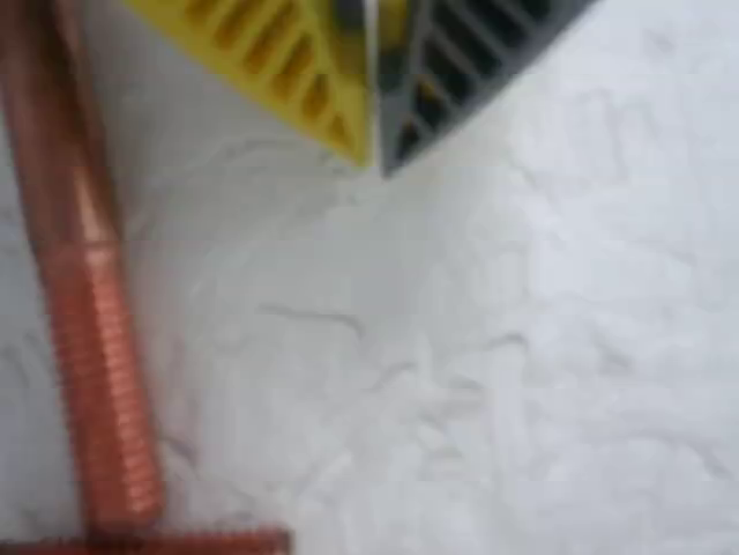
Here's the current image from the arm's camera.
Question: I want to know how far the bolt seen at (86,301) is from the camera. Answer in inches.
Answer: 5.1 inches

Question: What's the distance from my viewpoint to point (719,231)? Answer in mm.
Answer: 132 millimeters

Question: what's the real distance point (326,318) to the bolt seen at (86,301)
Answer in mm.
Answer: 59 millimeters

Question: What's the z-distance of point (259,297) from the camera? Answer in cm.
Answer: 13.7 centimeters

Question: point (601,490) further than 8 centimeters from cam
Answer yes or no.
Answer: yes

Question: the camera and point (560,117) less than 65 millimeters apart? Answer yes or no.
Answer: no

